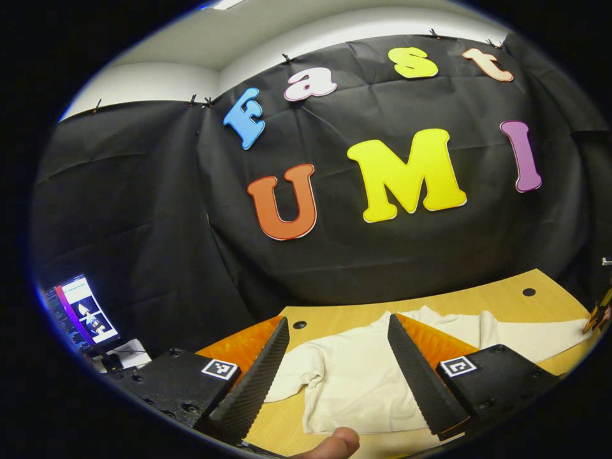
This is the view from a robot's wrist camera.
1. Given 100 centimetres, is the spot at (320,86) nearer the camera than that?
Yes
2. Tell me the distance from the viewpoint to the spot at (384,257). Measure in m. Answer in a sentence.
In camera coordinates, the spot at (384,257) has a depth of 0.616 metres.
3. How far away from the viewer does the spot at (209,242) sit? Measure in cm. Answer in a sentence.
The z-distance from the camera to the spot at (209,242) is 90.6 centimetres.
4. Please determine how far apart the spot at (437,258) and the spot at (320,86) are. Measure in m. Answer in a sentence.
The straight-line distance between the spot at (437,258) and the spot at (320,86) is 0.848 metres.
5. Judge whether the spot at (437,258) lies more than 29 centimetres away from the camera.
Yes
